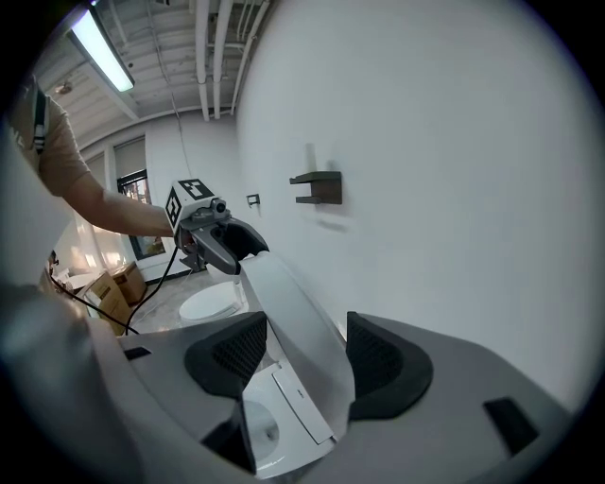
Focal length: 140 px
front-most of the lid located at column 297, row 331, the point at column 300, row 176:
The lid located at column 297, row 331.
the point at column 336, row 265 distance to camera:
21.0 inches.
the point at column 410, row 145 camera depth:
8.2 inches.
distance camera to the point at column 343, row 157:
14.5 inches.
